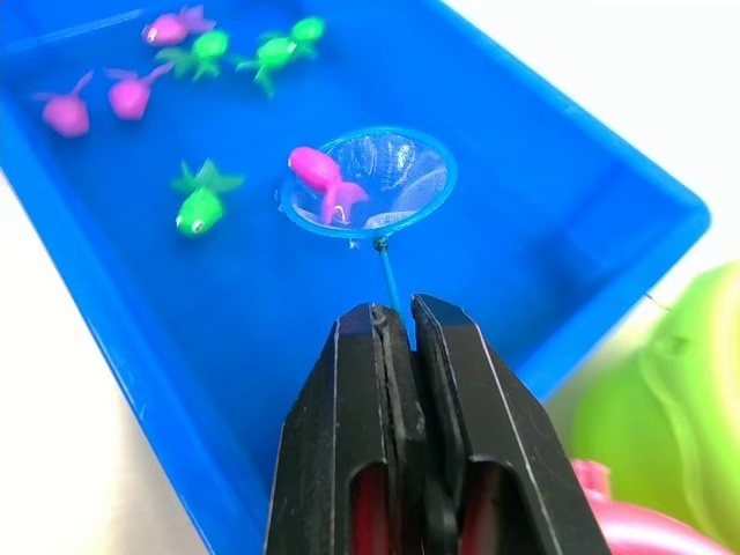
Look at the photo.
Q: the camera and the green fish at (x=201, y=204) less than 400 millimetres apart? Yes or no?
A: yes
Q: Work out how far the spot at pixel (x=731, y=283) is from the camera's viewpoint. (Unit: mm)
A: 139 millimetres
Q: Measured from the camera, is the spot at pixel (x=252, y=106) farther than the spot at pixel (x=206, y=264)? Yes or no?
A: yes
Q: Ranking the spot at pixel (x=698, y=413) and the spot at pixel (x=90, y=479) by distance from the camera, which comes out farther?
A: the spot at pixel (x=90, y=479)
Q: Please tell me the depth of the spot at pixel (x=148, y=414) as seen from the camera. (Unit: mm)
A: 107 millimetres
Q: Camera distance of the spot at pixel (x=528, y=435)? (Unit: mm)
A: 59 millimetres
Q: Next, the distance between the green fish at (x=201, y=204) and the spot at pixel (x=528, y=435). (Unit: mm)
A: 172 millimetres
